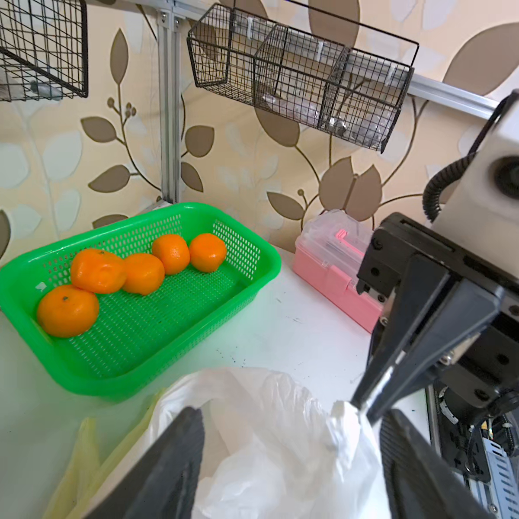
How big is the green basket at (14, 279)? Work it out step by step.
Real size ≈ 37.4 cm
Edges: (35, 355), (224, 213)
Size in the image = √((224 − 35)² + (355 − 213)²) = 236 px
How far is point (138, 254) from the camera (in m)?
0.519
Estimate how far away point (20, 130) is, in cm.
42.7
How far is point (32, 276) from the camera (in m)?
0.418
